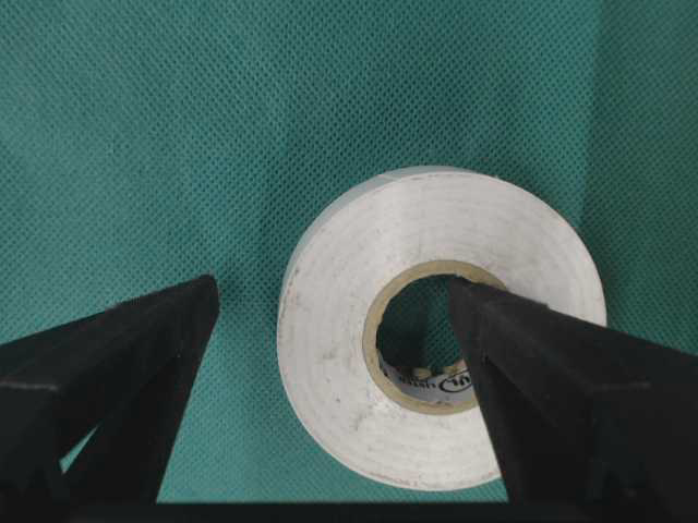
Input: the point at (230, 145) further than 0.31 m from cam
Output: no
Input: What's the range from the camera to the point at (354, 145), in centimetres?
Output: 17.2
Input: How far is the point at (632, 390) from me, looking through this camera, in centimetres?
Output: 8.7
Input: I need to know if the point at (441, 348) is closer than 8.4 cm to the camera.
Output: no
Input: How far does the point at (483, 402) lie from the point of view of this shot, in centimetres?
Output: 13.5
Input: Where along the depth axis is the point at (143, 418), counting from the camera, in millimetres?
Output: 126
